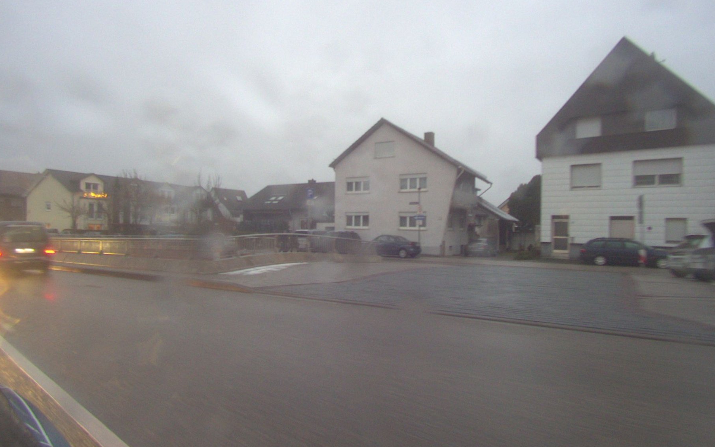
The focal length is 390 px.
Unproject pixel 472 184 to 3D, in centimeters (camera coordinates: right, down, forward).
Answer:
(1028, -339, 3575)

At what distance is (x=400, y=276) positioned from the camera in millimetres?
10642

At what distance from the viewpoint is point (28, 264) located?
11.9 m

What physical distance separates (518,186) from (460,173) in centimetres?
2582

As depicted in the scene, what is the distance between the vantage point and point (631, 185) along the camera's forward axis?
22.9 m

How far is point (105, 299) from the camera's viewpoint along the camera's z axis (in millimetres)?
8360

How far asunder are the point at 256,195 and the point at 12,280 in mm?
44791

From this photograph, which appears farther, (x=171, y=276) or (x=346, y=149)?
(x=346, y=149)

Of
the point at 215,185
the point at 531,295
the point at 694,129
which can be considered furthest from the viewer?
the point at 215,185

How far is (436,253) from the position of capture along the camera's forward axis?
28375 mm

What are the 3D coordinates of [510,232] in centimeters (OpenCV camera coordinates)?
(1843, 102, 4792)

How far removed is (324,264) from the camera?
14.8 m

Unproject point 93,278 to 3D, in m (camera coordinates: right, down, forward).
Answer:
(-8.49, 1.70, 12.49)

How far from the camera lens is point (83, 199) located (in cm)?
5193

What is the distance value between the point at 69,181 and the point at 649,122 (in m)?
63.5

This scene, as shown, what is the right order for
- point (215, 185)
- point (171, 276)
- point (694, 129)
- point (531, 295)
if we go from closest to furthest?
point (531, 295) → point (171, 276) → point (694, 129) → point (215, 185)

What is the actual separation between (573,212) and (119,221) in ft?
169

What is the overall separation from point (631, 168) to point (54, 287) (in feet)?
89.4

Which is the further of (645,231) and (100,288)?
(645,231)

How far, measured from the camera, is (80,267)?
15.0 m

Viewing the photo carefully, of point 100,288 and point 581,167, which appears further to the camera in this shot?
point 581,167

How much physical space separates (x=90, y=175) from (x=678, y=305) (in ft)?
209

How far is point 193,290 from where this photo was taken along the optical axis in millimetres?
9644
